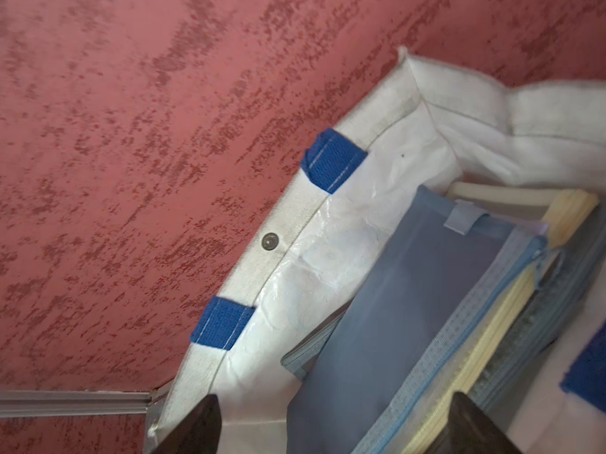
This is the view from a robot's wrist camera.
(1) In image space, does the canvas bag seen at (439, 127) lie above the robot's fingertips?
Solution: yes
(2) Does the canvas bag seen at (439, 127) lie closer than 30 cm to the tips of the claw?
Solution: yes
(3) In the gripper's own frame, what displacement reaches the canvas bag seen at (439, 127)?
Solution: 7.6 cm to the right, 6.1 cm up, 16.1 cm forward
